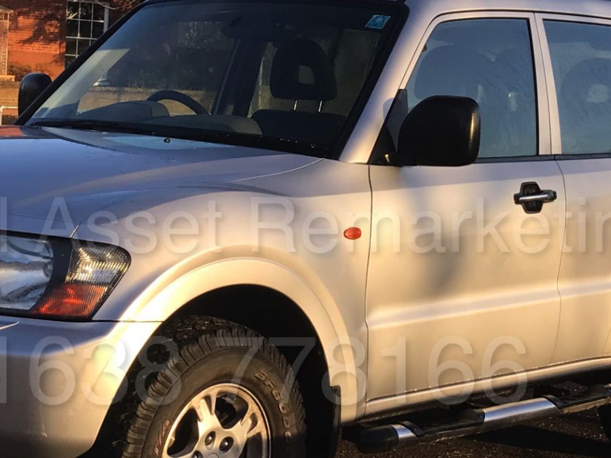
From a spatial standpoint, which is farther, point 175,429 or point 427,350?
point 427,350

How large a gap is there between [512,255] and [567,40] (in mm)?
1097

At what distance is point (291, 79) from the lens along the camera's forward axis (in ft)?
16.4

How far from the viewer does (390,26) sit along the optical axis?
4.99 meters

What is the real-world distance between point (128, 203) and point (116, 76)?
167 cm

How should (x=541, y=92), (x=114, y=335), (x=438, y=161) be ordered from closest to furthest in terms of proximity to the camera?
1. (x=114, y=335)
2. (x=438, y=161)
3. (x=541, y=92)

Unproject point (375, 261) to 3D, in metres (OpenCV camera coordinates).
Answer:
(0.24, 0.11, 4.62)

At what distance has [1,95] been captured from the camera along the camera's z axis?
34.3m

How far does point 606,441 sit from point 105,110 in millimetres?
3015

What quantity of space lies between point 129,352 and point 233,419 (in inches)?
23.1

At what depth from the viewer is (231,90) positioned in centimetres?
510

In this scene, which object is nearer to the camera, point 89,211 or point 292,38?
point 89,211

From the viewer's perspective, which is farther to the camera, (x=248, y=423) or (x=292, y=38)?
(x=292, y=38)

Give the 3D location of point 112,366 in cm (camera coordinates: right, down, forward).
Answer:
(-55, 39, 380)

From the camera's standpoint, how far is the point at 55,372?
3.73 meters

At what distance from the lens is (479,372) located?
5.12 meters

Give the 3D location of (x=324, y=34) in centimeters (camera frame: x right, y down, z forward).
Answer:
(7, -74, 509)

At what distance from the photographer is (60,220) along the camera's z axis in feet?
12.8

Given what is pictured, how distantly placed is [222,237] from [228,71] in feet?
4.09

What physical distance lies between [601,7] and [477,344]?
1810 mm

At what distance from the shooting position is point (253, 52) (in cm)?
518

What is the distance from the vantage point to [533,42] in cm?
552

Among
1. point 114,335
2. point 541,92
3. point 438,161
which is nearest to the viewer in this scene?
point 114,335
